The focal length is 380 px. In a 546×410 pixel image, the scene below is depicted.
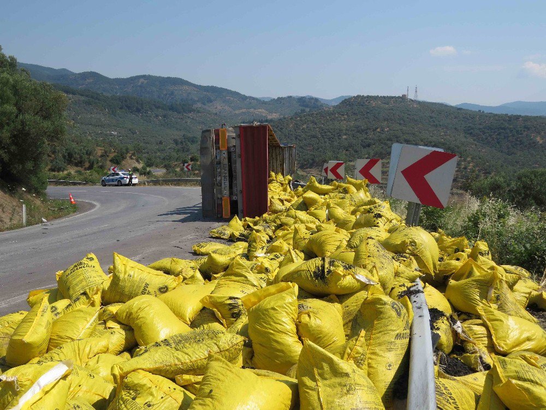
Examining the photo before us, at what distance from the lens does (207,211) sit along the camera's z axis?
1009 cm

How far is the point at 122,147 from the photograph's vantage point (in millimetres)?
46531

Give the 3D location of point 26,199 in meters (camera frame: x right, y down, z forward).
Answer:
(-9.63, -0.20, 14.80)

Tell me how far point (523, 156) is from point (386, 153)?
1410cm

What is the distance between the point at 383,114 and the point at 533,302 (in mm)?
60973

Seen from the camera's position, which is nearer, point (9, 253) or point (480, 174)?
point (9, 253)

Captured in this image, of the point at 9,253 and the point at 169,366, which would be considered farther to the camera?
the point at 9,253

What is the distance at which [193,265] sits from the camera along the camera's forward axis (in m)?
4.40

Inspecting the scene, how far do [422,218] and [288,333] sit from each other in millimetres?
5643

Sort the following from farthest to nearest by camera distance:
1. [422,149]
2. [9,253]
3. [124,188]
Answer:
[124,188]
[9,253]
[422,149]

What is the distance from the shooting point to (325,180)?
43.5 ft

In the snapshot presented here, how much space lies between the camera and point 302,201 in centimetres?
805

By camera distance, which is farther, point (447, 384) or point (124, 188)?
point (124, 188)

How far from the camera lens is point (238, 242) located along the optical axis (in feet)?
19.4

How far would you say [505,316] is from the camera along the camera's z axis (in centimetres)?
279

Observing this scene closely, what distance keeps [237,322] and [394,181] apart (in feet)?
9.41

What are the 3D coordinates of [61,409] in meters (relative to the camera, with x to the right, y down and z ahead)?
(-0.96, 0.93, 1.72)

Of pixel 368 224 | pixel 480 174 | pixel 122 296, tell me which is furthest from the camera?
pixel 480 174

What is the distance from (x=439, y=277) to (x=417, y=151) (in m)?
1.50

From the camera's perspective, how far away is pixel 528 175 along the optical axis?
17344 mm

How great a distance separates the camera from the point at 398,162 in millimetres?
4637

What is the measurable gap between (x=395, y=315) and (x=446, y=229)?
16.5 ft

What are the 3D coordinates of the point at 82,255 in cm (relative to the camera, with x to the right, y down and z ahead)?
(-338, 89, 671)
